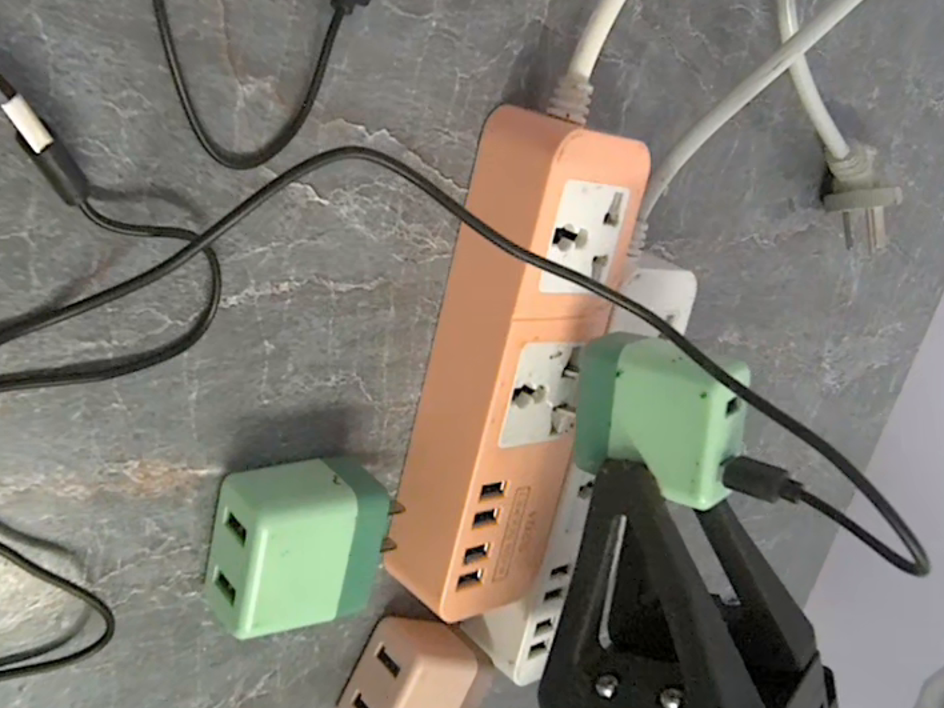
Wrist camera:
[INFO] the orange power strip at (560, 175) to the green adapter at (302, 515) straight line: 11.8 centimeters
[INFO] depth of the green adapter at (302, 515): 25.2 centimeters
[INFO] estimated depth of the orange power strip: 26.5 centimeters
